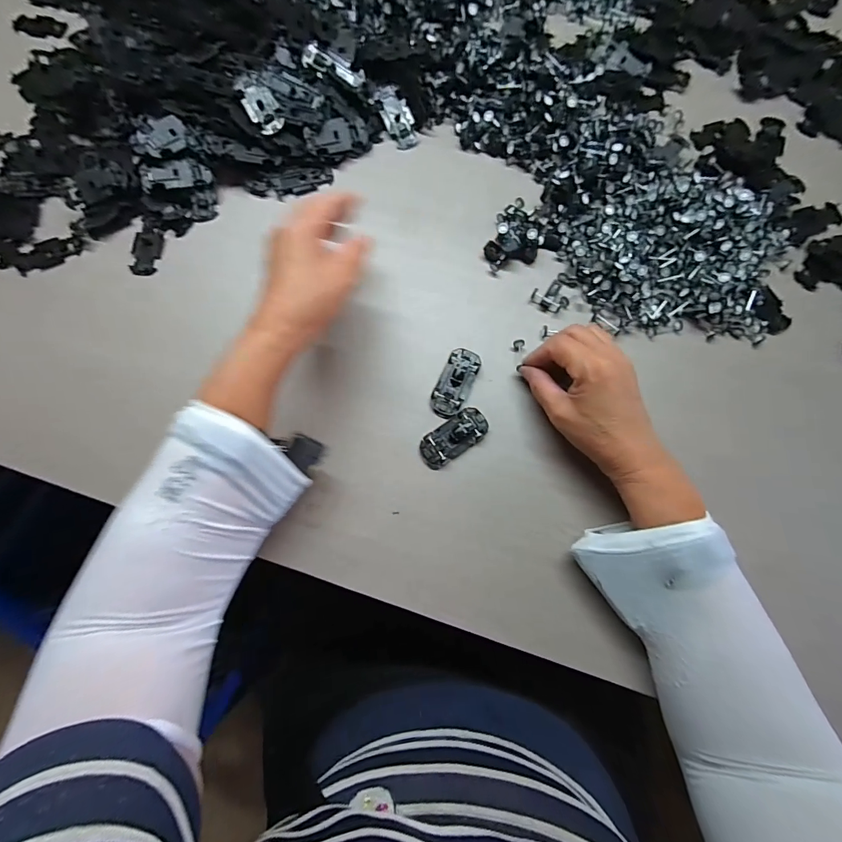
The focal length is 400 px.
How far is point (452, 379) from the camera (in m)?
0.364
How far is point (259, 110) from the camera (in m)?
0.404
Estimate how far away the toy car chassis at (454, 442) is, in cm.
35.9
